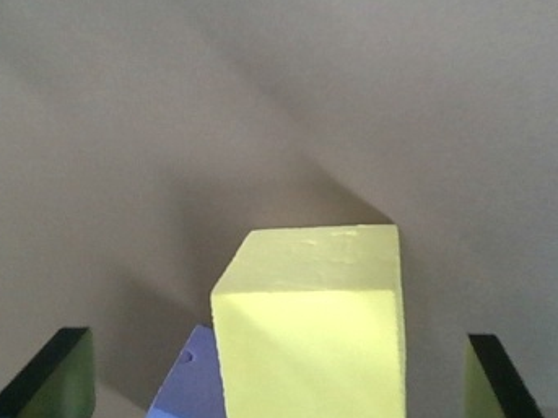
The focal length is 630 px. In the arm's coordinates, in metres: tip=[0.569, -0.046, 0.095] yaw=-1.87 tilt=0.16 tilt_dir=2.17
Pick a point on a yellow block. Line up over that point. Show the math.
Yellow block: at (308, 308)
Where the gripper would land: (304, 275)
Gap right in the picture ≈ 0.002 m
Gap up in the picture ≈ -0.008 m
Picture right, in the arm's axes = (cos(yaw), sin(yaw)) = (cos(-1.87), sin(-1.87)) = (-0.295, -0.956)
Picture up, in the arm's axes = (-sin(yaw), cos(yaw)) = (0.956, -0.295)
Move = gap right · picture right + gap up · picture up = 0.002 · (-0.295, -0.956) + (-0.008) · (0.956, -0.295) = (-0.008, 0.000) m
Target = tip + move = (0.569, -0.046) + (-0.008, 0.000) = (0.561, -0.046) m
Distance to move = √((-0.008)² + 0.000²) = 0.008 m
Lined up before moving (within 0.02 m)? 0.008 < 0.02, so yes
